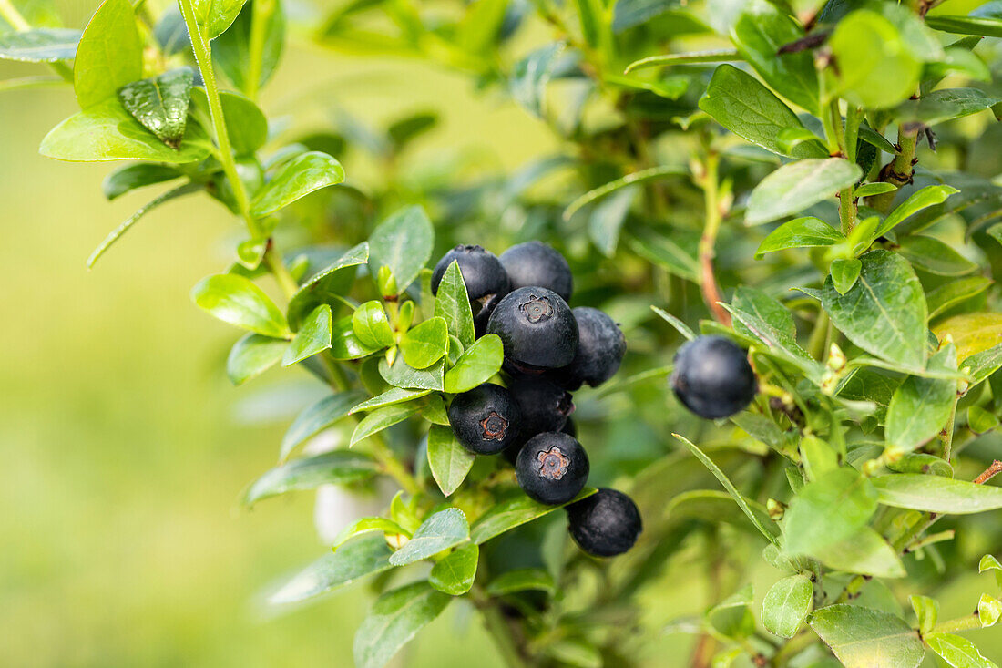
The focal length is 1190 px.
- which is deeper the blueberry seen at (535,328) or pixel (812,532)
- The blueberry seen at (535,328) is the farther one.
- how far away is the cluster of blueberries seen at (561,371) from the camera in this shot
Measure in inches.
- The cluster of blueberries seen at (561,371) sits about 7.0 in away.
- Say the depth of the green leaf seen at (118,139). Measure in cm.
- 17.2 cm from the camera.
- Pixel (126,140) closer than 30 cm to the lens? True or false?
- True.
